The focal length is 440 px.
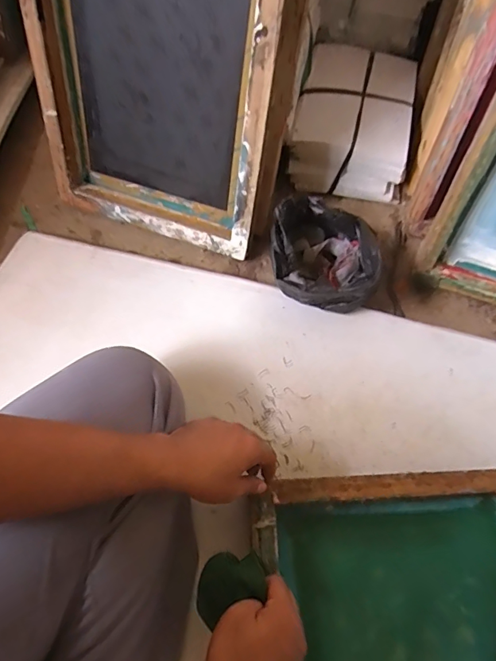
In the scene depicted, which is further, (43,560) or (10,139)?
(10,139)

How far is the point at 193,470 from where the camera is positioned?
426 mm

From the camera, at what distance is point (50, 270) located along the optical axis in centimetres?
69.0

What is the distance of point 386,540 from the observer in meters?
0.539

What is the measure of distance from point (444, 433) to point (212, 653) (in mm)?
391

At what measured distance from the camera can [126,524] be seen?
45.0 centimetres

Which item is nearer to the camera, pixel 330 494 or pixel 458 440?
pixel 330 494

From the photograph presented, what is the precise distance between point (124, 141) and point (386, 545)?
70.4 centimetres

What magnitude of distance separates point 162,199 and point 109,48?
219mm

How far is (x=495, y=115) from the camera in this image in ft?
1.749

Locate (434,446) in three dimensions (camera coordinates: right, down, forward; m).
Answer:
(0.247, 0.154, 0.583)

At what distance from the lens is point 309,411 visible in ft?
1.970

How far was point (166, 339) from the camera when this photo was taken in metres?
0.645

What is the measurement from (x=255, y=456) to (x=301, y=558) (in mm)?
163

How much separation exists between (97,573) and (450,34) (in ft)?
2.857

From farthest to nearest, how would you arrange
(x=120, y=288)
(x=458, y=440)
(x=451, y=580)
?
(x=120, y=288) > (x=458, y=440) > (x=451, y=580)

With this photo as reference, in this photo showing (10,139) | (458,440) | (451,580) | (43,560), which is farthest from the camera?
(10,139)

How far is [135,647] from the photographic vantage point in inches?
17.15

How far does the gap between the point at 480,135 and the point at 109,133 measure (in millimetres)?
538

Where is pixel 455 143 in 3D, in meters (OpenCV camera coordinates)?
(0.293, -0.264, 0.620)

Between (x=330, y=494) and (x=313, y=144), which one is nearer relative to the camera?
(x=330, y=494)

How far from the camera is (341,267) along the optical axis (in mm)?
685

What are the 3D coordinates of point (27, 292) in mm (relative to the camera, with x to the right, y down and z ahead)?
(-337, -57, 671)
